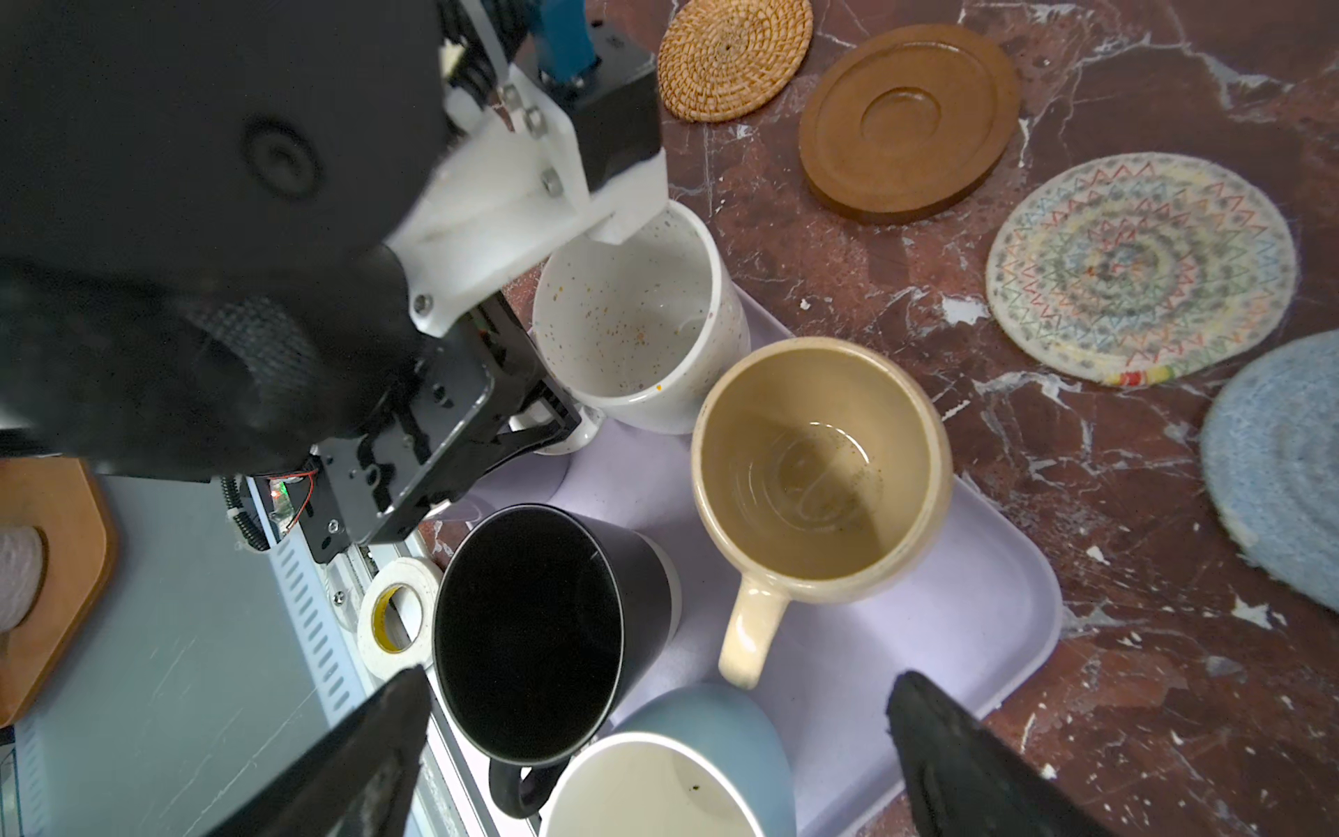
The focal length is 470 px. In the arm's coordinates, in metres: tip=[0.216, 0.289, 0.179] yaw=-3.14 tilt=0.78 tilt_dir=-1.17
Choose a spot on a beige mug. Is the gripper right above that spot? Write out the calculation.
Beige mug: pixel (820, 440)
Spot straight below the gripper: (743, 625)
Gap right in the image ≈ 0.031 m
Gap up in the image ≈ 0.076 m
Image right, in the arm's axes = (cos(yaw), sin(yaw)) = (cos(-3.14), sin(-3.14)) = (-1.000, -0.002)
Image up, in the arm's axes = (-sin(yaw), cos(yaw)) = (0.002, -1.000)
Move = gap right × image right + gap up × image up = 0.031 × (-1.000, -0.002) + 0.076 × (0.002, -1.000) = (-0.031, -0.076) m
Goal = tip + move = (0.216, 0.289) + (-0.031, -0.076) = (0.185, 0.213) m
Length of the move = √((-0.031)² + (-0.076)²) = 0.082 m
Lined up (within 0.02 m)? 0.082 ≥ 0.02, so no
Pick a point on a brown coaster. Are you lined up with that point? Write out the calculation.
Brown coaster: pixel (909, 123)
Spot straight below the gripper: (743, 625)
Gap right in the image ≈ 0.090 m
Gap up in the image ≈ 0.243 m
Image right, in the arm's axes = (cos(yaw), sin(yaw)) = (cos(-3.14), sin(-3.14)) = (-1.000, -0.002)
Image up, in the arm's axes = (-sin(yaw), cos(yaw)) = (0.002, -1.000)
Move = gap right × image right + gap up × image up = 0.090 × (-1.000, -0.002) + 0.243 × (0.002, -1.000) = (-0.090, -0.243) m
Goal = tip + move = (0.216, 0.289) + (-0.090, -0.243) = (0.126, 0.046) m
Length of the move = √((-0.090)² + (-0.243)²) = 0.259 m
Lined up (within 0.02 m)? 0.259 ≥ 0.02, so no
